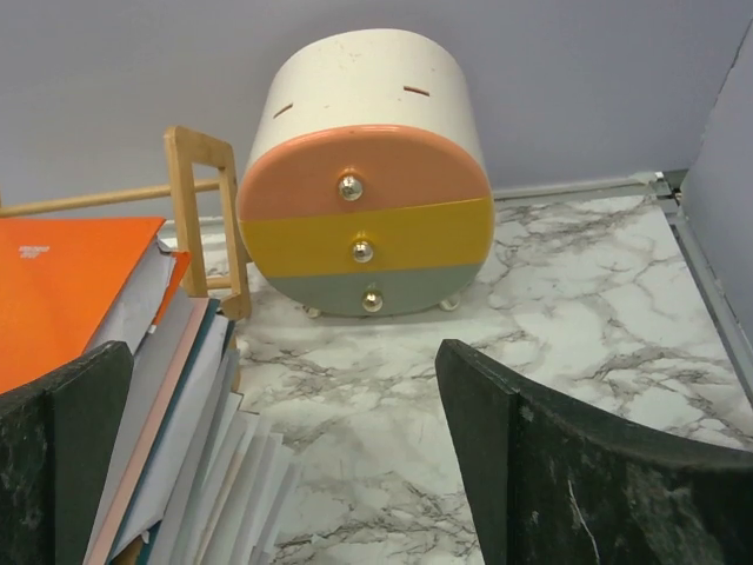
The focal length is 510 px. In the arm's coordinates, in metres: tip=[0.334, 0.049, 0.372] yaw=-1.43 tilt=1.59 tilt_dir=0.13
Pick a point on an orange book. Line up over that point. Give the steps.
Orange book: at (0, 306)
Spot straight below the gripper: below the picture
Offset right in the picture: about -0.171 m
Offset up in the picture: about 0.089 m
Picture right, in the arm's axes = (cos(yaw), sin(yaw)) = (cos(-1.43), sin(-1.43)) = (0.140, -0.990)
Picture up, in the arm's axes = (-sin(yaw), cos(yaw)) = (0.990, 0.140)
Move = offset right * picture right + offset up * picture up = -0.171 * (0.140, -0.990) + 0.089 * (0.990, 0.140) = (0.064, 0.182) m
Target = tip + move = (0.334, 0.049) + (0.064, 0.182) = (0.398, 0.231) m
Distance to move = sqrt(0.064^2 + 0.182^2) = 0.193 m
Lined up before the move (within 0.02 m)? 0.193 >= 0.02, so no
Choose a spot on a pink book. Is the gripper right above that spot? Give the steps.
Pink book: at (135, 465)
Spot straight below the gripper: below the picture
Offset right in the picture: about -0.112 m
Offset up in the picture: about 0.022 m
Picture right, in the arm's axes = (cos(yaw), sin(yaw)) = (cos(-1.43), sin(-1.43)) = (0.140, -0.990)
Picture up, in the arm's axes = (-sin(yaw), cos(yaw)) = (0.990, 0.140)
Move = offset right * picture right + offset up * picture up = -0.112 * (0.140, -0.990) + 0.022 * (0.990, 0.140) = (0.006, 0.114) m
Target = tip + move = (0.334, 0.049) + (0.006, 0.114) = (0.340, 0.163) m
Distance to move = sqrt(0.006^2 + 0.114^2) = 0.114 m
Lined up (within 0.02 m)? 0.114 >= 0.02, so no
